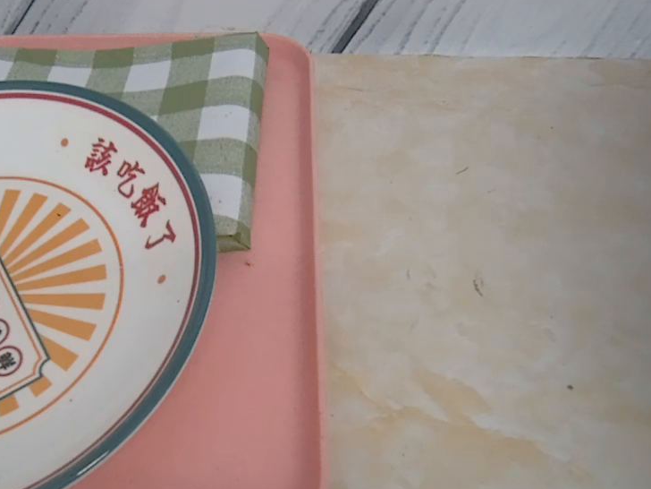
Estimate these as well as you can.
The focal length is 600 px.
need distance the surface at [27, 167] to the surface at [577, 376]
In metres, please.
0.236
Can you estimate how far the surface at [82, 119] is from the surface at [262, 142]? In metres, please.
0.093
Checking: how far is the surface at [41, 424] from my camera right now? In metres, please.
0.181
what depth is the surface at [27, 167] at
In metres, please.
0.254
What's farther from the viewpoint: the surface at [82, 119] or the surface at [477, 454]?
surface at [82, 119]
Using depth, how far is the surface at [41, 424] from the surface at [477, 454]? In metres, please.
0.148
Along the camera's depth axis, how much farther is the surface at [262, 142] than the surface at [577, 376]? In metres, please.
0.075
